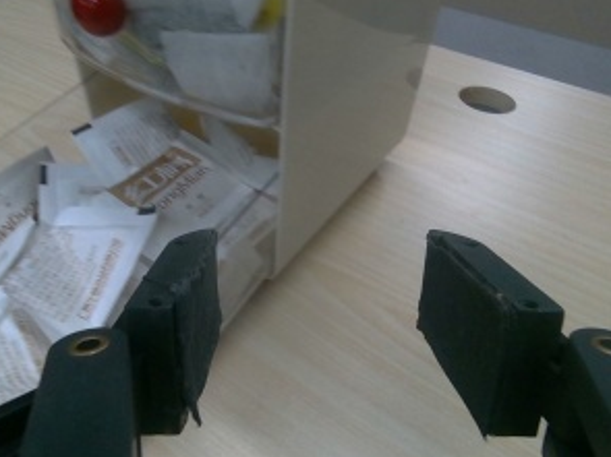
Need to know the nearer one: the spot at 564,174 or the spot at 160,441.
The spot at 160,441.
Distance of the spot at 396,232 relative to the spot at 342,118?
Approx. 9.9 cm.
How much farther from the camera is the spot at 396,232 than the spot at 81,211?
Approx. 8.8 cm.
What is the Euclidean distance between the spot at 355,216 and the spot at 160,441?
Approx. 16.8 cm.
